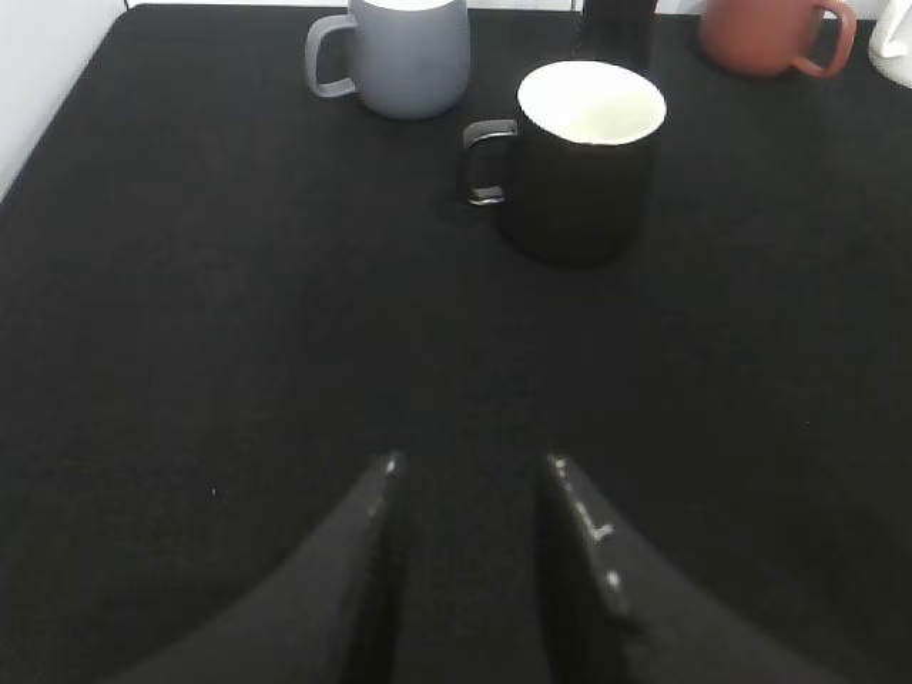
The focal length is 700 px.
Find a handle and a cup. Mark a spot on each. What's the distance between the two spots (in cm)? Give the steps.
Handle: at (339, 22), depth ≈ 46.1 cm
Cup: at (406, 56), depth ≈ 46.1 cm
Offset across the image ≈ 4.9 cm
Depth offset = 46.1 - 46.1 = 0.0 cm
Distance = √(offset across the image² + depth offset²) = √(4.9² + 0.0²) = 4.9 cm
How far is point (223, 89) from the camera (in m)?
0.512
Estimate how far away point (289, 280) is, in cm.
38.4
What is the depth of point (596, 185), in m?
0.361
